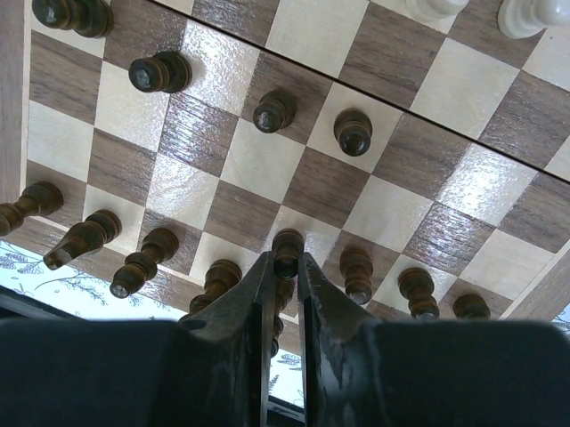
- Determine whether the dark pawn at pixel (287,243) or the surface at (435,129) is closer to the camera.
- the surface at (435,129)
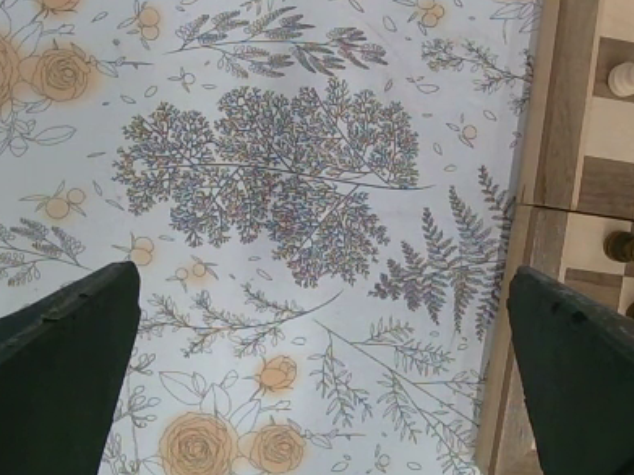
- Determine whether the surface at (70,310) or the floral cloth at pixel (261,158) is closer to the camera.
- the surface at (70,310)
